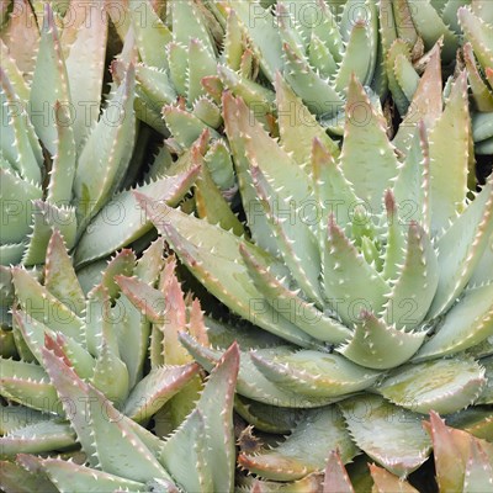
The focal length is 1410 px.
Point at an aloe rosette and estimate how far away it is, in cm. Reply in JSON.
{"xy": [380, 280], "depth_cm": 79.8}
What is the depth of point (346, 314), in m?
0.811
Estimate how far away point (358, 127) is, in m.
0.841
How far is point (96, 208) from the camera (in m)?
0.900
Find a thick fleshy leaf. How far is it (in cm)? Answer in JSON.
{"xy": [215, 266], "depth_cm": 81.8}
